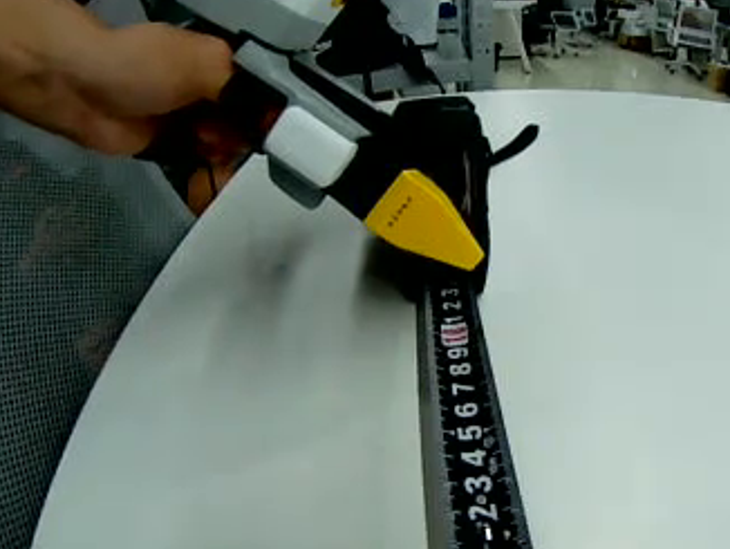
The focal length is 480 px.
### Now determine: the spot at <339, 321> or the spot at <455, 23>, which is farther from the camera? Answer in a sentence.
The spot at <455, 23> sits farther back.

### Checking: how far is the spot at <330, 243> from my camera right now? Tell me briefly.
Approximately 298 mm.

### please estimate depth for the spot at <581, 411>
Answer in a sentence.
The spot at <581, 411> sits about 159 mm away.

